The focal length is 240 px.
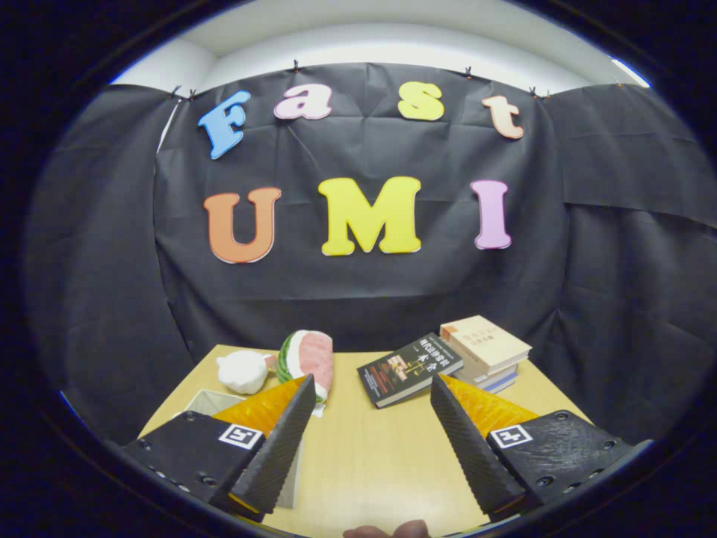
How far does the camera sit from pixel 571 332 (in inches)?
29.42

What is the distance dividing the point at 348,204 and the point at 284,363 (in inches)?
24.12

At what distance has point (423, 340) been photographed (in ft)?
2.165

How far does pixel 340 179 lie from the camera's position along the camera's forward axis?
79.6 centimetres

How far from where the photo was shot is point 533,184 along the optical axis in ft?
2.557

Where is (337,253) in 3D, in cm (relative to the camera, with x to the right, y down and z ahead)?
(-7.5, -6.2, 84.6)

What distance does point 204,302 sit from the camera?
0.868 meters

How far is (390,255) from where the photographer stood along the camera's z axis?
2.767ft

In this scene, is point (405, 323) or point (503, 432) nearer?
point (503, 432)

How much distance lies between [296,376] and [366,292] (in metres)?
0.440

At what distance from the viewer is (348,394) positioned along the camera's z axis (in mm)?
586

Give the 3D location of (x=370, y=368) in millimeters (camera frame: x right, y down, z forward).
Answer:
(30, 324, 630)

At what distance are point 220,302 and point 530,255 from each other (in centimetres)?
132.5

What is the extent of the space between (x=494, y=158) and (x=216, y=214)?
1151mm

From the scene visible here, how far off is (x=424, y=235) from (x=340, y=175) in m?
0.390

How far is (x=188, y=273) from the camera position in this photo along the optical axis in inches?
32.75

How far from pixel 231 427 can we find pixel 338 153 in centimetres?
90.1

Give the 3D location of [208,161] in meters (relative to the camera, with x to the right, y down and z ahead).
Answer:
(-0.665, -0.526, 0.780)

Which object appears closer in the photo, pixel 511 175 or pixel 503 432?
pixel 503 432

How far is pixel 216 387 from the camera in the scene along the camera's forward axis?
1.818 ft

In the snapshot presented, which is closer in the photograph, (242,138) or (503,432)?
(503,432)
